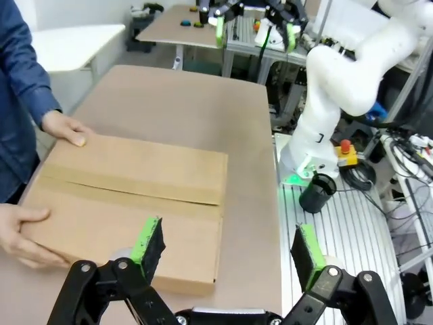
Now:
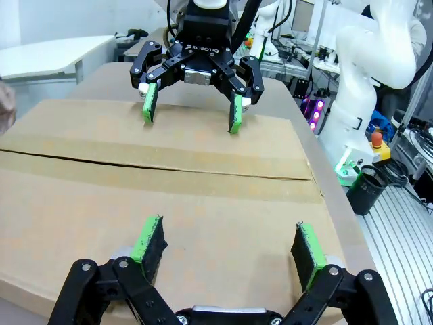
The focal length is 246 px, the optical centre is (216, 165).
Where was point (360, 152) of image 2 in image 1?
[321, 159]
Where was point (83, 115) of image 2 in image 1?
[96, 153]
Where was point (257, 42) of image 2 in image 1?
[262, 29]
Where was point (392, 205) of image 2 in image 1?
[347, 207]
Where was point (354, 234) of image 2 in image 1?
[272, 235]
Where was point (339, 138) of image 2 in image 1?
[301, 147]
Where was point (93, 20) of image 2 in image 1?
out of view
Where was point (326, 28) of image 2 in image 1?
[332, 18]
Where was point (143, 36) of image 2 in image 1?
[159, 11]
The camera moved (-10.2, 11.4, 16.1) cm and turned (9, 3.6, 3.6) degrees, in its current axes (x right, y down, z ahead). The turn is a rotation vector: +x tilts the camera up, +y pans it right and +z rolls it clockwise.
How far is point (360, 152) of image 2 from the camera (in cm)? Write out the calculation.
Same point in image 1: (321, 159)
Lens distortion: too large to triangulate
Depth by eye ≈ 59.0 cm
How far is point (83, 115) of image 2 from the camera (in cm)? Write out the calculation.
Same point in image 1: (96, 153)
Lens distortion: too large to triangulate
Depth by eye ≈ 24.5 cm
